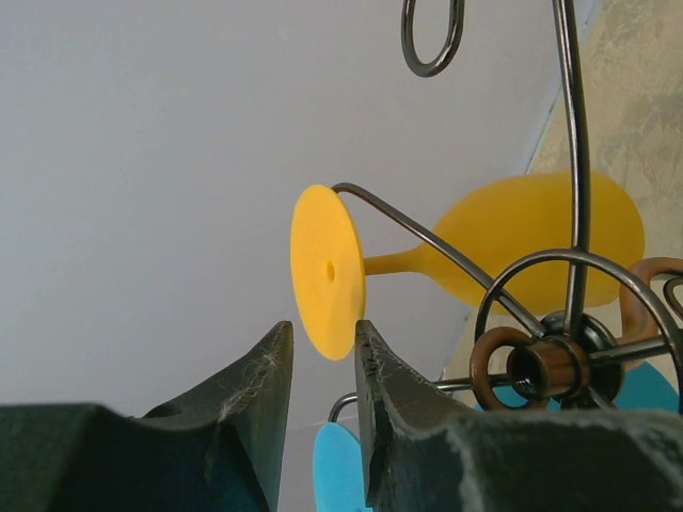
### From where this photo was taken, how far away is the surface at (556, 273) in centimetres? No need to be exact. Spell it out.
twenty-one centimetres

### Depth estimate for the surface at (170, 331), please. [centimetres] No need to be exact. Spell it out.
forty-four centimetres

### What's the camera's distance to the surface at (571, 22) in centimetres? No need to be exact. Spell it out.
nine centimetres

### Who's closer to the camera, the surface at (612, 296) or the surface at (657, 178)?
the surface at (612, 296)

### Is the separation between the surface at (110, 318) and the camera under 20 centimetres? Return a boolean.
false

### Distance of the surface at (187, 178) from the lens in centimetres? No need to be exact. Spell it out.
thirty-seven centimetres

